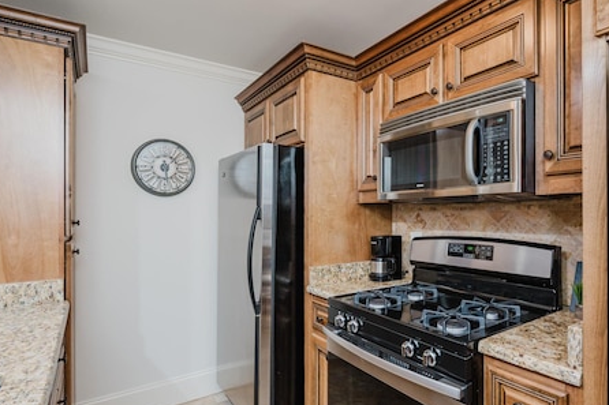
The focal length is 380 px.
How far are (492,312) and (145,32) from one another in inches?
101

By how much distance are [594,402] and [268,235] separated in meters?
1.70

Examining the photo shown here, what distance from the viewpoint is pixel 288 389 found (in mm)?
2232

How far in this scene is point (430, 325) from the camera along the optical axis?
1398mm

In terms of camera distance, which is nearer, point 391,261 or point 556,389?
point 556,389

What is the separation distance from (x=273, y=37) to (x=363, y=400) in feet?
7.17

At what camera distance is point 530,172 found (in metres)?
1.43

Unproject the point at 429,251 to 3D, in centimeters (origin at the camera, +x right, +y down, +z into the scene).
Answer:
(74, 29, 216)

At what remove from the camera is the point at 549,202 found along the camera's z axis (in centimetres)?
168

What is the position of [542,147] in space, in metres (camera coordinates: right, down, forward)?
(0.93, -0.21, 1.42)

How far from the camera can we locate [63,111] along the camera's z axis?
2085 millimetres

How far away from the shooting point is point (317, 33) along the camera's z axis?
2474 millimetres

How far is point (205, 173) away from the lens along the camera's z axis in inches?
122

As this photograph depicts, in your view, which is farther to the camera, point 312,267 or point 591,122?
point 312,267

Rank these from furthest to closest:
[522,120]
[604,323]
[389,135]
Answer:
[389,135] → [522,120] → [604,323]

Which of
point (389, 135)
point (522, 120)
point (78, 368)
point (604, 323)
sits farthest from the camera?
point (78, 368)

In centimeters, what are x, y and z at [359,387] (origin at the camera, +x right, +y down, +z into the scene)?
(25, 84, 165)

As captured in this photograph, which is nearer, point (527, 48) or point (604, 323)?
point (604, 323)

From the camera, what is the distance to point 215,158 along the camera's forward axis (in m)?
3.14

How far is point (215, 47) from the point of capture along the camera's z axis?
9.09 ft

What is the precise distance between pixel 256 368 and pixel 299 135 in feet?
4.65

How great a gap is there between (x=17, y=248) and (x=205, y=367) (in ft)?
5.24

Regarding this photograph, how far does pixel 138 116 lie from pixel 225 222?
3.13 feet
